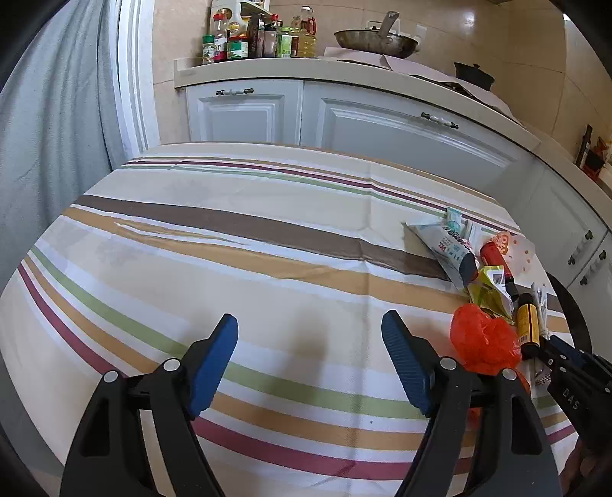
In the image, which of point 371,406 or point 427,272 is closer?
point 371,406

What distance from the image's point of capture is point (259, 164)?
0.321m

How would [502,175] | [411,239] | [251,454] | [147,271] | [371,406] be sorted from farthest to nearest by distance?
[502,175], [411,239], [147,271], [371,406], [251,454]

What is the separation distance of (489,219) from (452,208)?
0.081 m

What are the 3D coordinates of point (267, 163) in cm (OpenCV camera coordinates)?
(-6.2, -13.8, 32.6)

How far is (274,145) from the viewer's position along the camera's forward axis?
15.14 inches

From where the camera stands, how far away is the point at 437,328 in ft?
0.507

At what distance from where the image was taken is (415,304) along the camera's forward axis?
0.556ft

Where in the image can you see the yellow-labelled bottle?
[527, 321]

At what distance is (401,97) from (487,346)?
0.638 m

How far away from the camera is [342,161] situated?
14.01 inches

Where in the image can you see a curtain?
(50, 126)

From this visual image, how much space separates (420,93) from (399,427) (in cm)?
68.9

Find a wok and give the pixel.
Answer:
[377, 41]

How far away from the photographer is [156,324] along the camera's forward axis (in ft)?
0.449

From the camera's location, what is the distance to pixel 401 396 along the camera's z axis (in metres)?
0.118

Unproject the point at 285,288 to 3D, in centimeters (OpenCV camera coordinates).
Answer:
(-1.8, 2.3, 17.2)

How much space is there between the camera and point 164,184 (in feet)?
0.897

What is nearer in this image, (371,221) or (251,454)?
(251,454)

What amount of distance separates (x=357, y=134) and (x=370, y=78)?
0.179 meters

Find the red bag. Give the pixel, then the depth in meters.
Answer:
(484, 338), 0.105 meters
